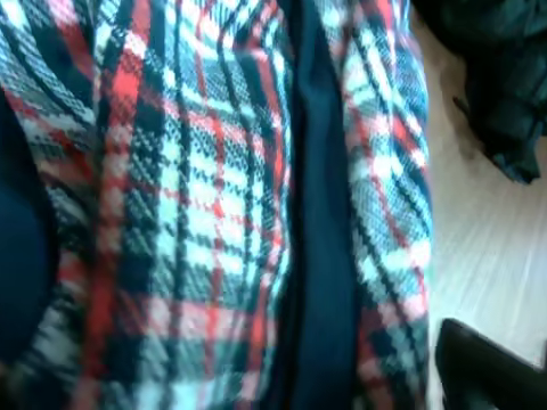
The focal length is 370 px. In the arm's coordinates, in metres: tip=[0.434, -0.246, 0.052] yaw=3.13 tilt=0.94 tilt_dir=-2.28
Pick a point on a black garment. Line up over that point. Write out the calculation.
Black garment: at (527, 41)
Going straight down, the gripper lands at: (167, 318)
Offset right in the image ≈ 0.308 m
Offset up in the image ≈ 0.240 m
Image right, in the arm's axes = (cos(yaw), sin(yaw)) = (cos(3.13), sin(3.13)) = (-1.000, 0.012)
Image up, in the arm's axes = (-sin(yaw), cos(yaw)) = (-0.012, -1.000)
Move = offset right × image right + offset up × image up = 0.308 × (-1.000, 0.012) + 0.240 × (-0.012, -1.000) = (-0.311, -0.236) m
New position = tip + move = (0.434, -0.246) + (-0.311, -0.236) = (0.123, -0.482) m
Distance to move = √((-0.311)² + (-0.236)²) = 0.390 m
Lined up to begin with (within 0.02 m)? 0.390 ≥ 0.02, so no
